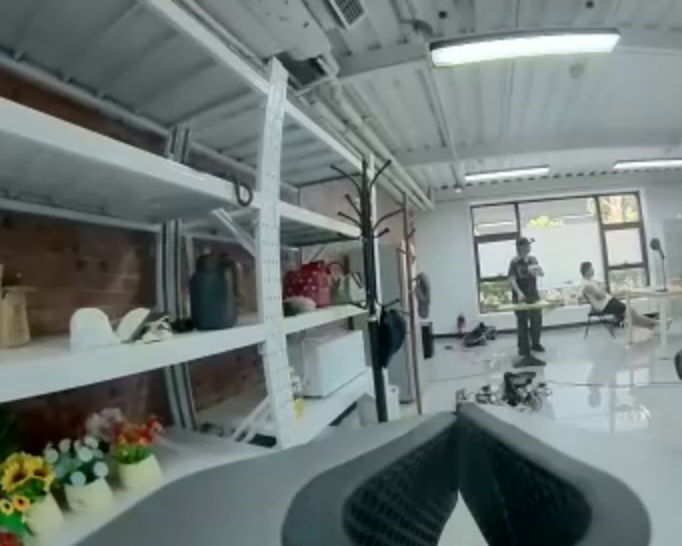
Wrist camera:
What is the Euclidean distance between the spot at pixel <579, 399> and the spot at pixel <329, 199>? (Unit: metres)

~2.80 meters.

Between the spot at pixel <655, 65> and the spot at pixel <271, 275>, how far is it? (Unit: metres)

~3.35 meters.

Distance of the spot at pixel <329, 199> from camera < 4.7 meters? (Y/N)

Y.

